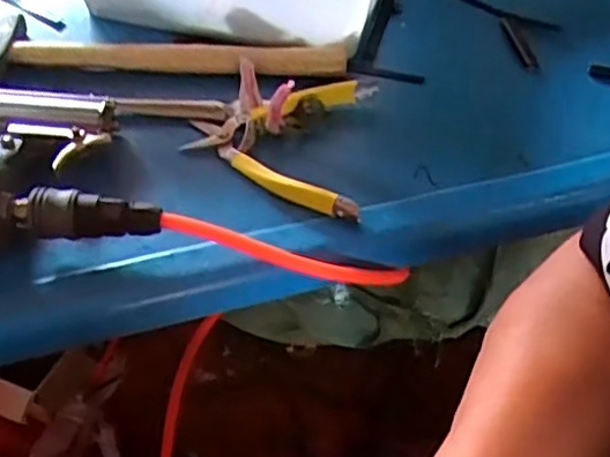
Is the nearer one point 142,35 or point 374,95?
point 374,95

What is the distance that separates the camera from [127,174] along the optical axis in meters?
0.47

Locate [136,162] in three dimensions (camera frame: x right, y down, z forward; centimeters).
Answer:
(-11.5, -4.6, 47.6)

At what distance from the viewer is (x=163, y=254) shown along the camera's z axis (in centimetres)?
40.7

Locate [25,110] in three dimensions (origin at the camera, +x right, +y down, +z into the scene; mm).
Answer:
(-184, -78, 454)

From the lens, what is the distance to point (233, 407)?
2.884 ft

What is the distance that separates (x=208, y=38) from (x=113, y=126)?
0.470ft

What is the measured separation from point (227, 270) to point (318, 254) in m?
0.05

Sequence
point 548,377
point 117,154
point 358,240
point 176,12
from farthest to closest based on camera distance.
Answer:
point 176,12, point 117,154, point 358,240, point 548,377

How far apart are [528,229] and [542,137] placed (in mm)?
160

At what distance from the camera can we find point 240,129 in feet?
1.60

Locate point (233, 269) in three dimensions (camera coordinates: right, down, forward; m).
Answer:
(-0.041, 0.024, 0.406)

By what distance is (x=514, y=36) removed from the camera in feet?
2.04

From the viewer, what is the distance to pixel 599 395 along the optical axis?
0.30 meters

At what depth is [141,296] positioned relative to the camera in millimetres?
406

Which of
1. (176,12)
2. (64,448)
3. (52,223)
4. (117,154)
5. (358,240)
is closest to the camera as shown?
(52,223)

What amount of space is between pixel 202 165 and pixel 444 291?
512 millimetres

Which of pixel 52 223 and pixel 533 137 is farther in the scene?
pixel 533 137

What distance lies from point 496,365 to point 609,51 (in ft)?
1.21

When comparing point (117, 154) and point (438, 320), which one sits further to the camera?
point (438, 320)

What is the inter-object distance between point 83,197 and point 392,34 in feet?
1.10

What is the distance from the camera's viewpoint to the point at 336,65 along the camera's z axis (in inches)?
21.08

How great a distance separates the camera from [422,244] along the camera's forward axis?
441 mm
